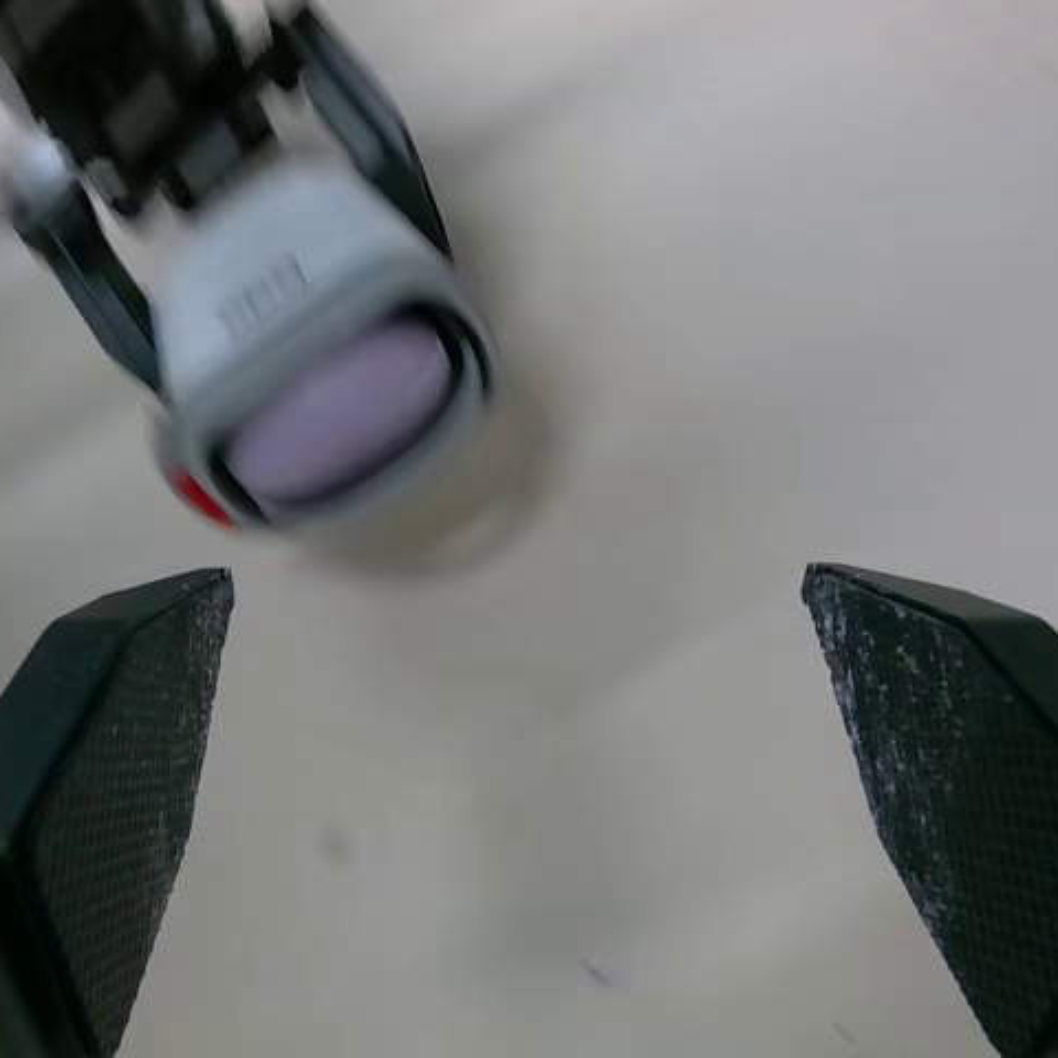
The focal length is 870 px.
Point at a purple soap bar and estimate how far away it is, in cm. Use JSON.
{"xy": [344, 419], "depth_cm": 16.9}
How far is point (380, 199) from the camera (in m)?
0.192
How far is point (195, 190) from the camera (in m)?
0.206
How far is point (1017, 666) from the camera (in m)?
0.068
